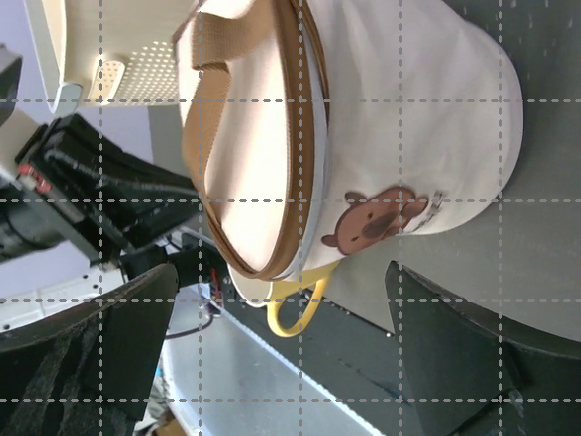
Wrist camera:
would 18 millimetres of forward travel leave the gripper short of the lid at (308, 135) Yes.
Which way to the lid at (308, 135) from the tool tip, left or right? Right.
